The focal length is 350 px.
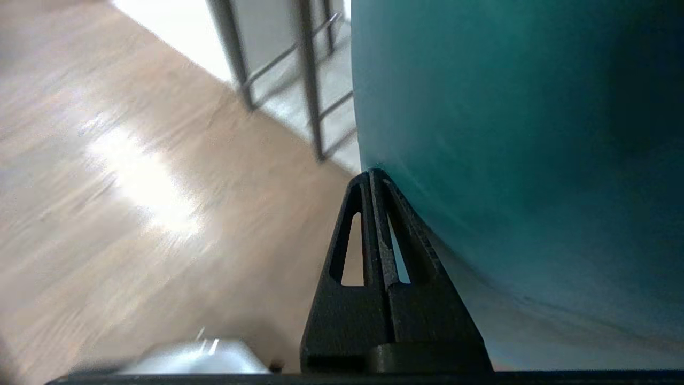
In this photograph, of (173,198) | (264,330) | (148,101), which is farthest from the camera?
(148,101)

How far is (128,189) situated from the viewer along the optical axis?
3.473 feet

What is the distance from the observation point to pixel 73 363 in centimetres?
78.8

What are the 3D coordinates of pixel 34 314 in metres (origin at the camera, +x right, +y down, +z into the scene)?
(-0.777, 0.301, 0.860)

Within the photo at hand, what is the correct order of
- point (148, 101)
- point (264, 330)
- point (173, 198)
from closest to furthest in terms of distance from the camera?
point (264, 330), point (173, 198), point (148, 101)

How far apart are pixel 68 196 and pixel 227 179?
504mm

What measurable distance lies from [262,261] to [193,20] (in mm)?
1311

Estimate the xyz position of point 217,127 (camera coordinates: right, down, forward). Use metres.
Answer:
(-0.431, -0.229, 1.178)

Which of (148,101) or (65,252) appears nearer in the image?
(65,252)

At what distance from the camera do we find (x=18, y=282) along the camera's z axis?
0.911m

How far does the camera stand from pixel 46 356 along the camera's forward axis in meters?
0.804

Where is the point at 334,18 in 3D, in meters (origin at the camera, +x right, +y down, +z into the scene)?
(-0.036, -0.646, 1.267)

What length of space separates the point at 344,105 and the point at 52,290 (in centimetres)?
99.3

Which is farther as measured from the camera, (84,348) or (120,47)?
(120,47)

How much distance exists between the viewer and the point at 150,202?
1.024 meters

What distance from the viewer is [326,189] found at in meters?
1.001

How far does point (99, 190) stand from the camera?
1.065 meters

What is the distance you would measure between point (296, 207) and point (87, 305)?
0.579 metres

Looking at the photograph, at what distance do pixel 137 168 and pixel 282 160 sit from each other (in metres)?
0.475

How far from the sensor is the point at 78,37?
159.7cm

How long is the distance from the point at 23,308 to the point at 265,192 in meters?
0.669

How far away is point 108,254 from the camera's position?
3.075 feet

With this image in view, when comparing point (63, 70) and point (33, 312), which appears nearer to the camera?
point (33, 312)
